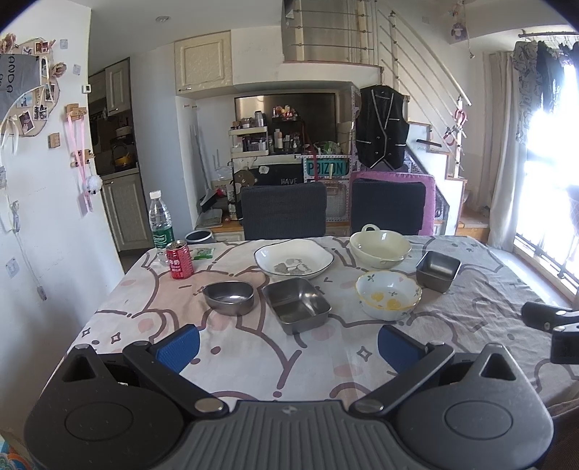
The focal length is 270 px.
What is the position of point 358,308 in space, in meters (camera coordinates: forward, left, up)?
(0.583, -0.156, -0.100)

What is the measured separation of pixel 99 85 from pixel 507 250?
4687mm

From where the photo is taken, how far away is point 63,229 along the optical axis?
0.864m

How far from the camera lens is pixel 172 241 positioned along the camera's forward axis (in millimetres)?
770

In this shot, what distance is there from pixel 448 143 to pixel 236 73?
201.6cm

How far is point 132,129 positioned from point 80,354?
2686mm

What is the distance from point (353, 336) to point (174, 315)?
0.396 m

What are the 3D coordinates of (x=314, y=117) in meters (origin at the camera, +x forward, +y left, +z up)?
(2.410, -0.264, 1.461)

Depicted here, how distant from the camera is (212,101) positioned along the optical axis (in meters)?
2.293

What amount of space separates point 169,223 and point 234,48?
183.8cm

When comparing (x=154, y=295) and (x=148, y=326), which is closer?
(x=148, y=326)

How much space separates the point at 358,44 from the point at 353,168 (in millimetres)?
1180

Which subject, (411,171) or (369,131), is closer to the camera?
(369,131)

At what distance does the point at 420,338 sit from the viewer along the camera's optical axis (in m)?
0.485

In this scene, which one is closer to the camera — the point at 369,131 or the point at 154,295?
the point at 154,295

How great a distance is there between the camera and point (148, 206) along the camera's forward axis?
7.618ft

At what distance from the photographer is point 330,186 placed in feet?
7.425

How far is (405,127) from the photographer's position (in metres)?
1.940

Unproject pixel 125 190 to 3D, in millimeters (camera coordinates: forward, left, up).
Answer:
(2231, 1585, 717)

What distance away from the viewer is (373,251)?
80.7cm

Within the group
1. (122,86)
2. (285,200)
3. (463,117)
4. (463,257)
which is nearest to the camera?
(463,257)

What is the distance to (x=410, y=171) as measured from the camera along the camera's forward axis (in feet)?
7.193

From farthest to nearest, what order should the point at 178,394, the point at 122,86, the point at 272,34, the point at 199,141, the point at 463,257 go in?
1. the point at 199,141
2. the point at 122,86
3. the point at 272,34
4. the point at 463,257
5. the point at 178,394
